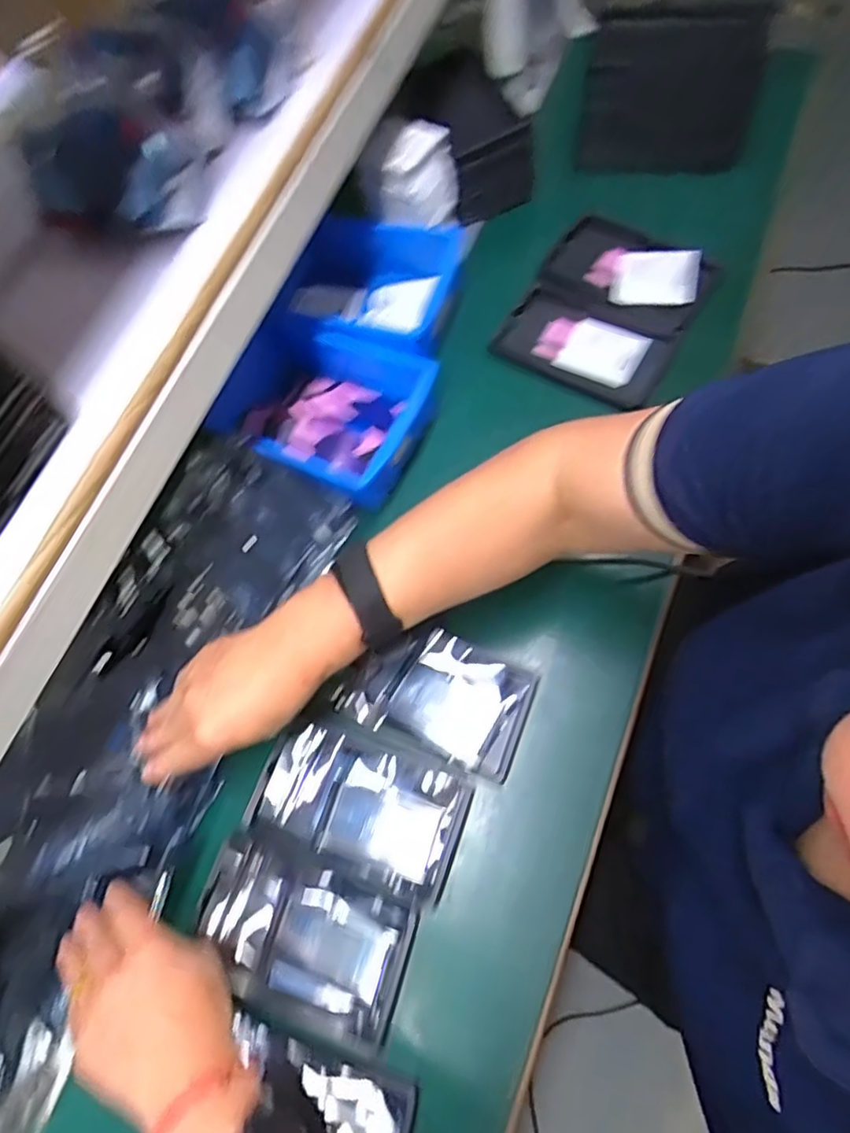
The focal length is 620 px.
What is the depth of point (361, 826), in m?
0.47
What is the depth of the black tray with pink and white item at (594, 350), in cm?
60.6
